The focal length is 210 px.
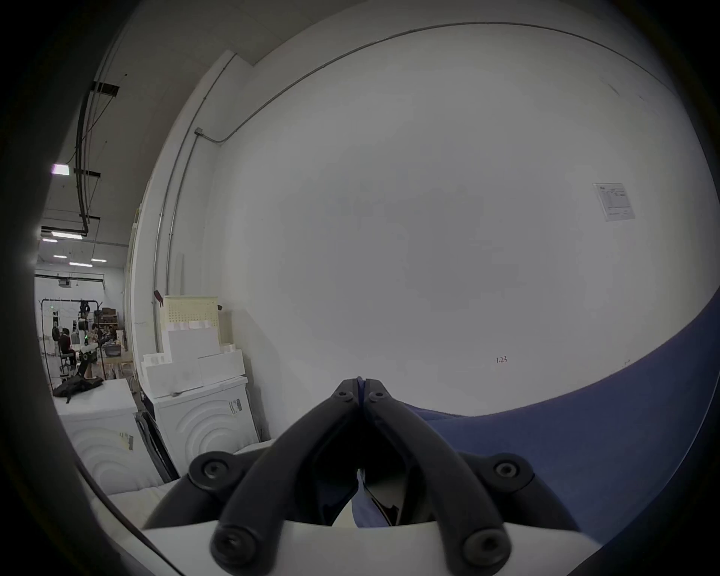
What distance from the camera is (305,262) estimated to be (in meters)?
1.00

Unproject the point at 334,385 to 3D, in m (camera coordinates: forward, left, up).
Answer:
(0.890, 0.117, -0.437)

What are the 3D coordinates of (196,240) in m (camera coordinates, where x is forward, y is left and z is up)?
(1.559, 1.519, 0.443)

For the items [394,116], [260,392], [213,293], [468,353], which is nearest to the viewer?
[468,353]

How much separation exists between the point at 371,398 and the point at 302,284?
959 mm

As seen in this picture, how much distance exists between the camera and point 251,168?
132.6 centimetres

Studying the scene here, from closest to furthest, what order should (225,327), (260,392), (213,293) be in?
(260,392), (225,327), (213,293)

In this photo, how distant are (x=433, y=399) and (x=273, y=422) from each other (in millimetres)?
993

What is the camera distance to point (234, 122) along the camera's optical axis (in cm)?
155.6

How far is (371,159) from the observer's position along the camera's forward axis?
858 millimetres

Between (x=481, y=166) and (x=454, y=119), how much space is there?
0.923ft

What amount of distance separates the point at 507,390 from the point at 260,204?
63.14 inches

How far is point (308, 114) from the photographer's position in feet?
3.59

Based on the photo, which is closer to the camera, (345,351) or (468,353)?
(468,353)

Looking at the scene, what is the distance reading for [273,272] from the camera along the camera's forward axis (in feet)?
3.62

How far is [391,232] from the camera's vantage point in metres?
0.81

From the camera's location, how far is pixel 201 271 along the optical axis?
1.60 m

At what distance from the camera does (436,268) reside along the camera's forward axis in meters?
0.72

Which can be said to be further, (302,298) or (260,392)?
(260,392)

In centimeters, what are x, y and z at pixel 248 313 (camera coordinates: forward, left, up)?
(120.7, 70.1, -15.4)

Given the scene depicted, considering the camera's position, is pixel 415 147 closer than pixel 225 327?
Yes

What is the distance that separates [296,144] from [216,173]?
4.240 ft

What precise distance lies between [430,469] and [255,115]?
2.54 m
